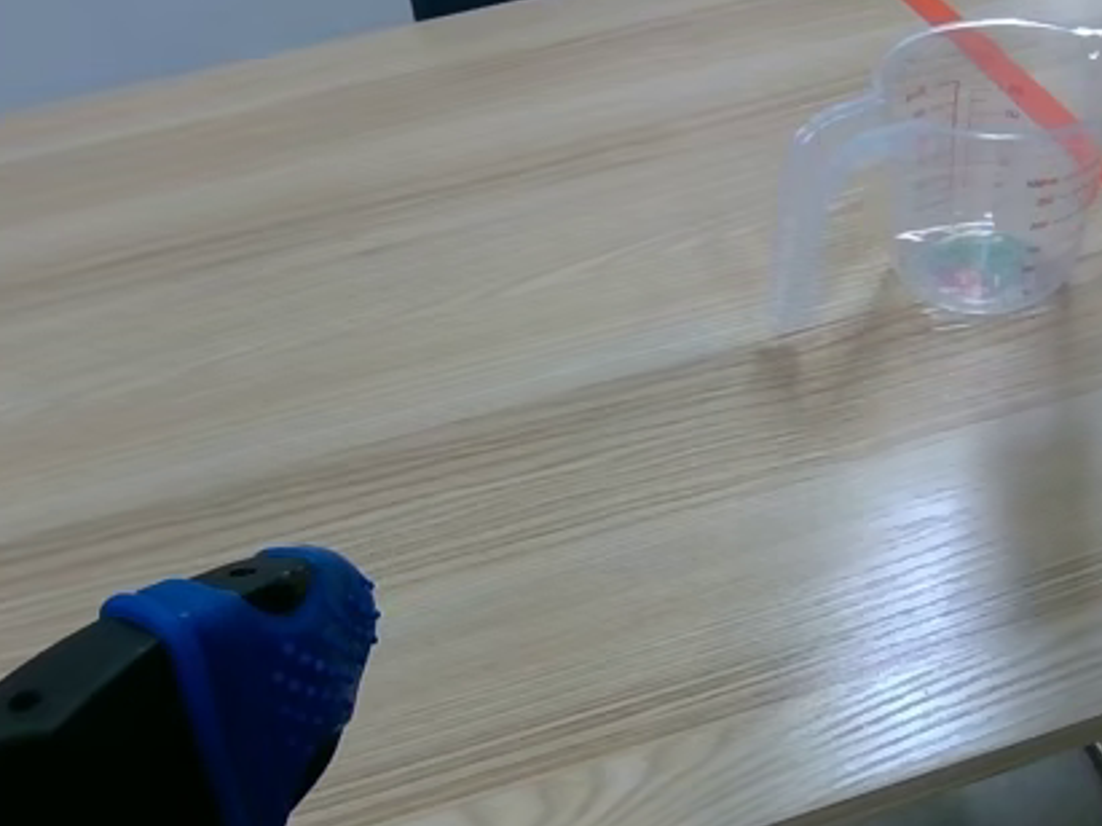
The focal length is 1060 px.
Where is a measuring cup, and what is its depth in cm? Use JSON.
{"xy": [993, 148], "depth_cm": 36.0}
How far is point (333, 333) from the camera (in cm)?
45.5
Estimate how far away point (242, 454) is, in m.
0.410
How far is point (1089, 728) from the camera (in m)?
0.306
